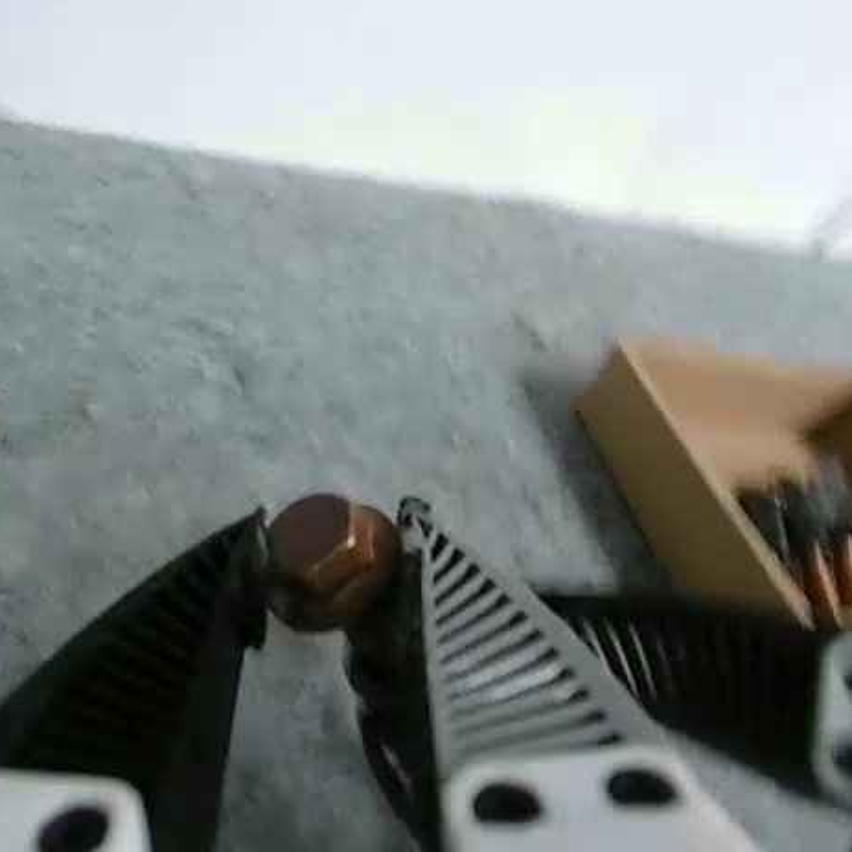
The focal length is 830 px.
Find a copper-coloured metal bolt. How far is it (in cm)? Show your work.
Position in the image: (324, 564)
Edges: (331, 631), (335, 495)
Size in pixels = √((335 - 331)² + (631 - 495)²) = 136 px
Actual size ≈ 2.1 cm
Distance from the camera = focal length · actual size / size in pixels = 830 · 2.1 / 136 = 12.8 cm
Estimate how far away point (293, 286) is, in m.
0.372
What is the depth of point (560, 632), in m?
0.100
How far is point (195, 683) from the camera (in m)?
0.095
